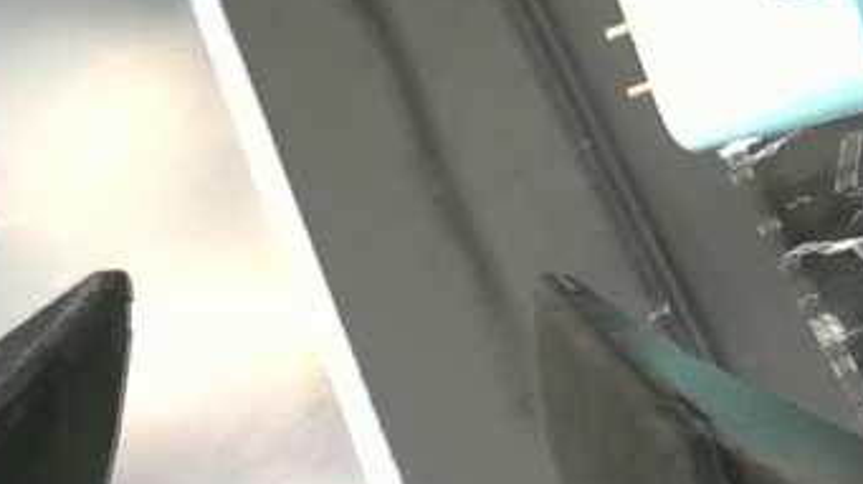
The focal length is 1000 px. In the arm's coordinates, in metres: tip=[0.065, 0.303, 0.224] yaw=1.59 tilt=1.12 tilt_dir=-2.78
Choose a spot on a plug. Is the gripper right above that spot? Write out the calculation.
Plug: pixel (790, 39)
Where the gripper would land: (704, 294)
Gap right in the image ≈ 0.060 m
Gap up in the image ≈ 0.040 m
Image right, in the arm's axes = (cos(yaw), sin(yaw)) = (cos(1.59), sin(1.59)) = (-0.019, 1.000)
Image up, in the arm's axes = (-sin(yaw), cos(yaw)) = (-1.000, -0.019)
Move = gap right × image right + gap up × image up = 0.060 × (-0.019, 1.000) + 0.040 × (-1.000, -0.019) = (-0.041, 0.059) m
Goal = tip + move = (0.065, 0.303) + (-0.041, 0.059) = (0.024, 0.362) m
Distance to move = √((-0.041)² + 0.059²) = 0.072 m
Lined up (within 0.02 m)? 0.072 ≥ 0.02, so no
